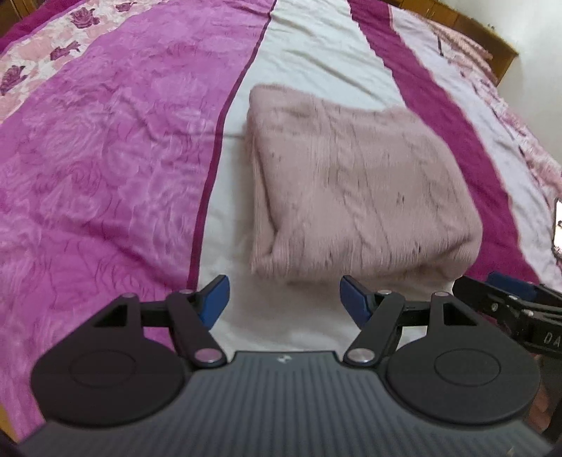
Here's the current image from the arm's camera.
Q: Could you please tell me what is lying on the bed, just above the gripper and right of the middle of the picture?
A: A folded, soft pinkish-beige fabric item
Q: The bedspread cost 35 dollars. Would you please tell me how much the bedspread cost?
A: The bedspread cost 35 dollars.
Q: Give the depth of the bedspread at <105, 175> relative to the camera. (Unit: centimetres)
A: Approx. 21.4 centimeters.
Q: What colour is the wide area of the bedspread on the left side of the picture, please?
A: The wide area on the left is purple.
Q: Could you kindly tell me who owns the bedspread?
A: I'm sorry, but I can't tell who owns the bedspread from the photo.
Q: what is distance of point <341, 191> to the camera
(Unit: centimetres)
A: Approx. 20.4 centimeters.
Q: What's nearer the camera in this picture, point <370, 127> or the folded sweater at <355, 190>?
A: The folded sweater at <355, 190>.
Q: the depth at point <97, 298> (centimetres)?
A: Approx. 14.7 centimeters.
